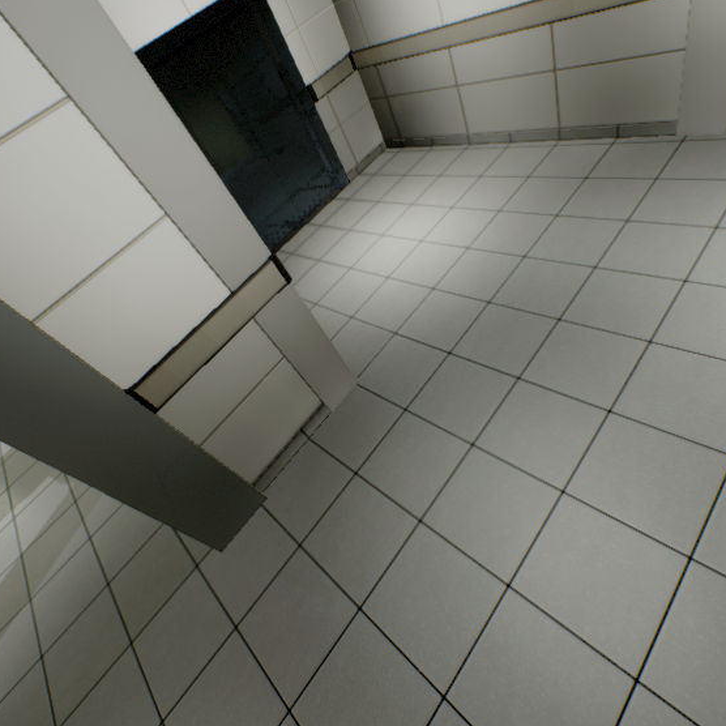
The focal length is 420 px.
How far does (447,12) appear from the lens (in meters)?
3.68

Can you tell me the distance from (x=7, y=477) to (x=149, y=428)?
10.8 ft

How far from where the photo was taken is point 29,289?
1581 mm

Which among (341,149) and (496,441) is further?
(341,149)

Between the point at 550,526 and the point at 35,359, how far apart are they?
227 cm

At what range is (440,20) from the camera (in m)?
3.76

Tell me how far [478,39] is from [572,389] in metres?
3.30

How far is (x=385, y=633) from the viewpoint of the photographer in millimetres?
1936

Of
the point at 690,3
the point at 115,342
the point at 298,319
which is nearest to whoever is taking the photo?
the point at 115,342

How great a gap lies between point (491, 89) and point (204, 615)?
4826mm

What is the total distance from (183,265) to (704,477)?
250 cm

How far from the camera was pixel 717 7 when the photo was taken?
103 inches

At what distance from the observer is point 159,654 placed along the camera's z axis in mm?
2309

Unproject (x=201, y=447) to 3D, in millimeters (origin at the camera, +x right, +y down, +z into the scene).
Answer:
(-891, 462, 2318)

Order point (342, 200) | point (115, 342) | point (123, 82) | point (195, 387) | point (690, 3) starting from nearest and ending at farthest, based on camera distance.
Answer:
1. point (123, 82)
2. point (115, 342)
3. point (195, 387)
4. point (690, 3)
5. point (342, 200)

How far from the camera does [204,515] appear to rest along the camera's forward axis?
238 centimetres

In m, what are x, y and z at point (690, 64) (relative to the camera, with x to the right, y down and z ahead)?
(2.31, -2.11, 2.90)

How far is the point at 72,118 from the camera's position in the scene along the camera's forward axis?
4.92ft

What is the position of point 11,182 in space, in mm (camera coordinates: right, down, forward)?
(-1238, -638, 1448)

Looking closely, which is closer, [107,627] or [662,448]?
[662,448]

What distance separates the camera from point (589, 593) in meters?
1.73

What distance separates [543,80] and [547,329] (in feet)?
8.24

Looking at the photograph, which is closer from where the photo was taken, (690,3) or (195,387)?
(195,387)
